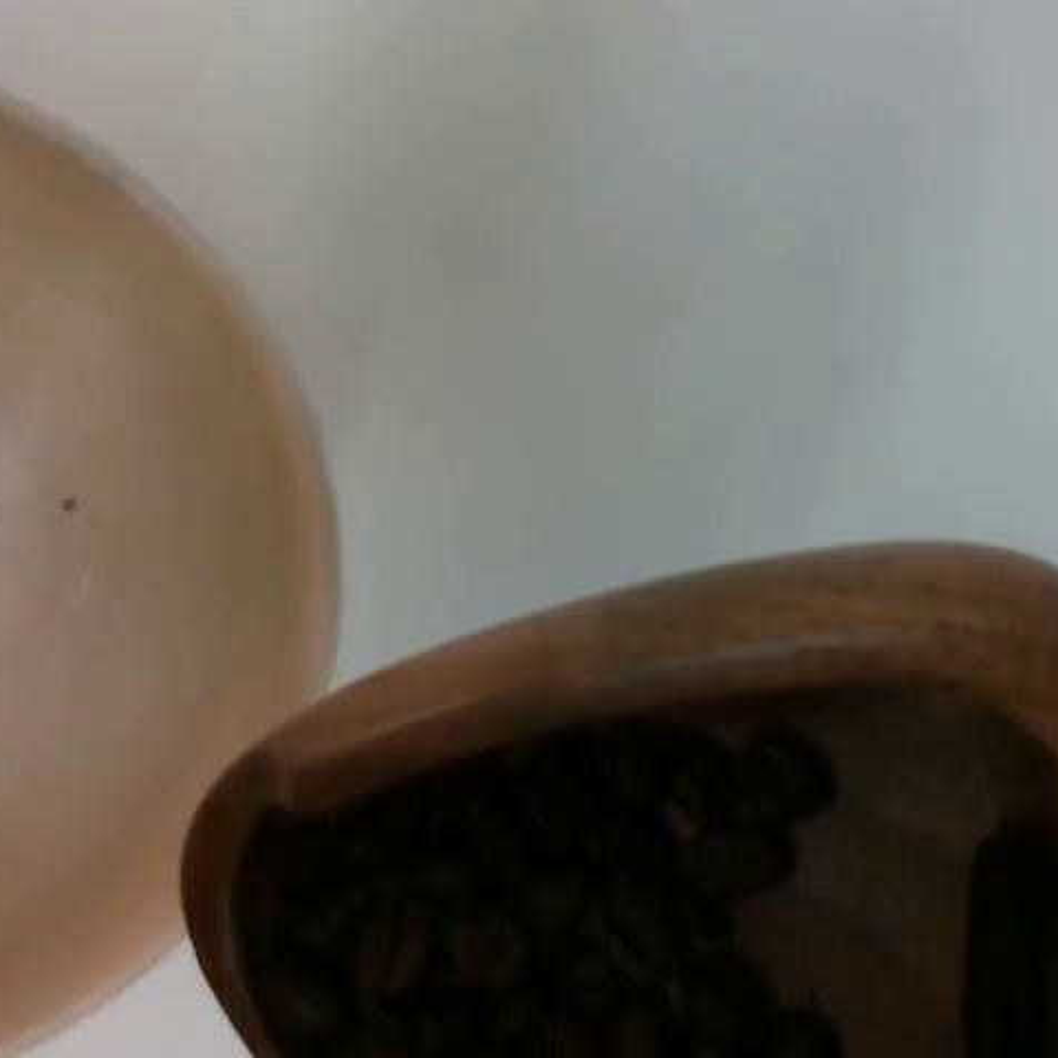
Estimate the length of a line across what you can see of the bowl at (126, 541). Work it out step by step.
Real size: about 17.8 cm
Opposite edges: (124, 181), (124, 981)
Size in the image = 981 - 181 = 800 px
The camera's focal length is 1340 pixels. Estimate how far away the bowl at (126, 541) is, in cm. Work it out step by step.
Depth = focal length * real size / size in the image = 1340 * 17.8 / 800 = 29.8 cm
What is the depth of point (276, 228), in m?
0.315
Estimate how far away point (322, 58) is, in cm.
32.0
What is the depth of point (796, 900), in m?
0.132
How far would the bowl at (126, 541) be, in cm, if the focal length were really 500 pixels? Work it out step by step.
Depth = focal length * real size / size in the image = 500 * 17.8 / 800 = 11.1 cm
